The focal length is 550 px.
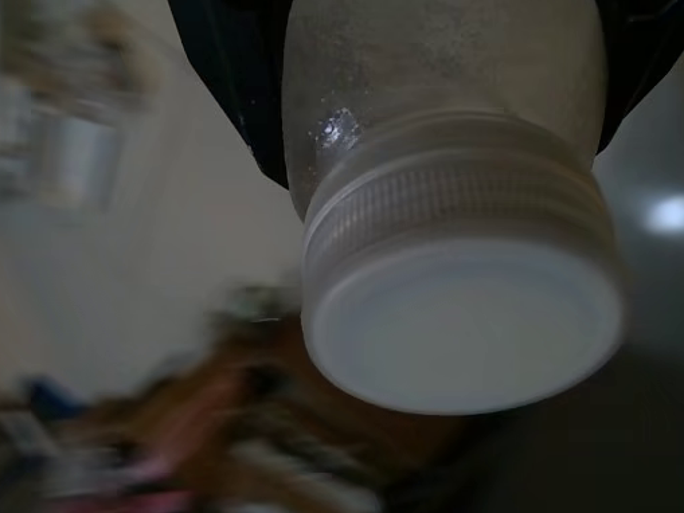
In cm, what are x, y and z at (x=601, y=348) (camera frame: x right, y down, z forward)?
(3.4, 1.2, 7.0)

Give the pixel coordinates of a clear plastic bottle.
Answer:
(444, 89)

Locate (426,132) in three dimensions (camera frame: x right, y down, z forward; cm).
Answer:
(1.0, -1.4, 6.2)

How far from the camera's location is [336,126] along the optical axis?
73 mm

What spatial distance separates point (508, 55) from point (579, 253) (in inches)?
1.16

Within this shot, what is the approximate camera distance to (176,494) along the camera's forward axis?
2.972ft

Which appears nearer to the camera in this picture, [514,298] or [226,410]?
[514,298]

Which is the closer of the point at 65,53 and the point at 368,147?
the point at 368,147

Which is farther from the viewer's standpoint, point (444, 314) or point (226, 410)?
point (226, 410)

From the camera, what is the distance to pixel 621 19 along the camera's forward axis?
71 millimetres

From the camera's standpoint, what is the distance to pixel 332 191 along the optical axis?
67 mm

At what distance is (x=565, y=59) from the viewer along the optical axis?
72 millimetres

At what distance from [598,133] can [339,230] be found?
0.149 ft

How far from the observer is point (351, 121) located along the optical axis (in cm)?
7.1

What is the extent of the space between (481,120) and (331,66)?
23mm

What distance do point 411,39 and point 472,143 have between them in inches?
0.87

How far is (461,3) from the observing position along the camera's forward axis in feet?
0.246

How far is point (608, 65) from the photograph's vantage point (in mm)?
77
